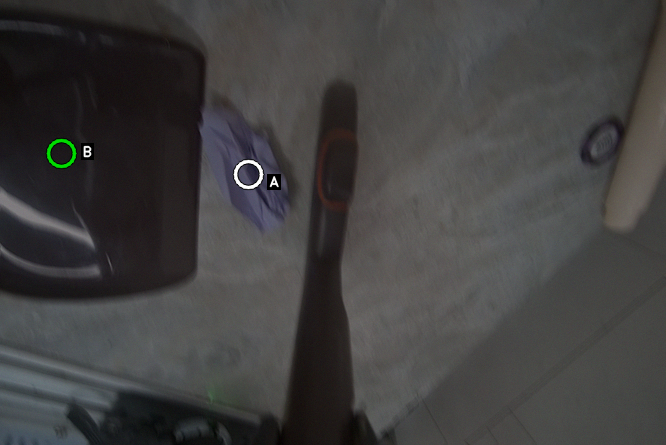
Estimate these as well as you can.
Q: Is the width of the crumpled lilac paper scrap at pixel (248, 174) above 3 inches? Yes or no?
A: no
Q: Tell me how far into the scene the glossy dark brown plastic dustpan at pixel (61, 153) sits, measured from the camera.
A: 8 inches
